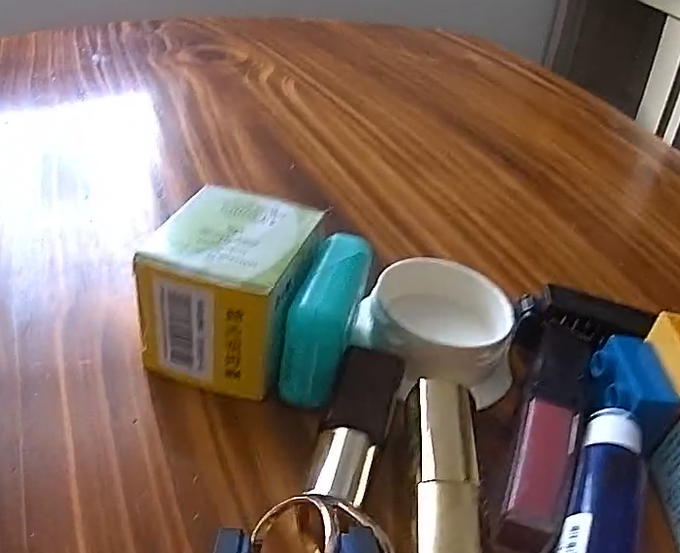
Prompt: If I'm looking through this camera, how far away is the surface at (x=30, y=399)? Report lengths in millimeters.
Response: ~172 millimeters

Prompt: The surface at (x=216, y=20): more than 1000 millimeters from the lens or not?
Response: Nope

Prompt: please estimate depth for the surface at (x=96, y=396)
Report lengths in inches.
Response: ~7 inches

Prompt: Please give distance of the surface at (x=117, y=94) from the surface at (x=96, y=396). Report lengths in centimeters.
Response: ~30 centimeters

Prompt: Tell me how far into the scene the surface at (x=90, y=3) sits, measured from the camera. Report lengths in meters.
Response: ~1.04 meters

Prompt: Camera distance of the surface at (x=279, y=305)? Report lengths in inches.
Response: ~7 inches

